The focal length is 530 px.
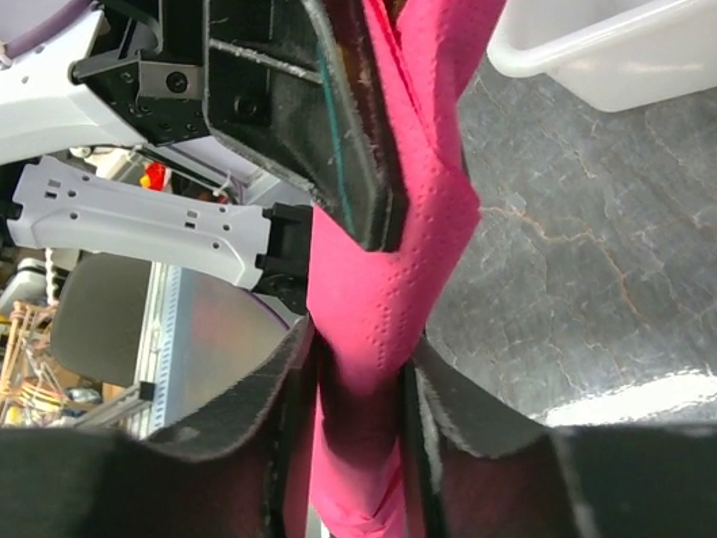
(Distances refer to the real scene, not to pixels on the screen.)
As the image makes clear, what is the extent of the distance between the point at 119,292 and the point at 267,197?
0.719 metres

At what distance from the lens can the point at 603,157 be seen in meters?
0.433

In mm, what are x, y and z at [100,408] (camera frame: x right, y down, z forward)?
(-441, 239, 910)

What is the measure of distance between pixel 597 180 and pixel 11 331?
133.83 inches

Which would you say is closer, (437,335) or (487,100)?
(437,335)

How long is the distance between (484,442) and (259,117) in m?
0.103

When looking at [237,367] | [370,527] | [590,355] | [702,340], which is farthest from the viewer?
[237,367]

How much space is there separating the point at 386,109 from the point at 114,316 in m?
1.383

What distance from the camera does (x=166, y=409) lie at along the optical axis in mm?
809

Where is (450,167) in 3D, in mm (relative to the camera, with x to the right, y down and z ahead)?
(15, -17, 89)

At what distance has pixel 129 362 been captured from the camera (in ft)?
4.240

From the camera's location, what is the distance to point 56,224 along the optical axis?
0.394 m

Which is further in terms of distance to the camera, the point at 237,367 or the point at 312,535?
the point at 237,367

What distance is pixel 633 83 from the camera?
1.264 ft

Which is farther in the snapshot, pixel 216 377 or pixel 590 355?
pixel 216 377

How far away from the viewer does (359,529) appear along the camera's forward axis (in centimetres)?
14.2

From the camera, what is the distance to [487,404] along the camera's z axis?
8.7cm

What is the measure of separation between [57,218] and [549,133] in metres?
0.418

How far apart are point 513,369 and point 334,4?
382 mm

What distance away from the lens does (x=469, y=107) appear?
1.851ft

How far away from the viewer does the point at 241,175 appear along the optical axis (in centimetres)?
84.5

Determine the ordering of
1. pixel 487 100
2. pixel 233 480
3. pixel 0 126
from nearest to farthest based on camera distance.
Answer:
1. pixel 233 480
2. pixel 0 126
3. pixel 487 100

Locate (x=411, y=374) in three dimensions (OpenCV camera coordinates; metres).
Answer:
(0.010, 0.021, 0.105)
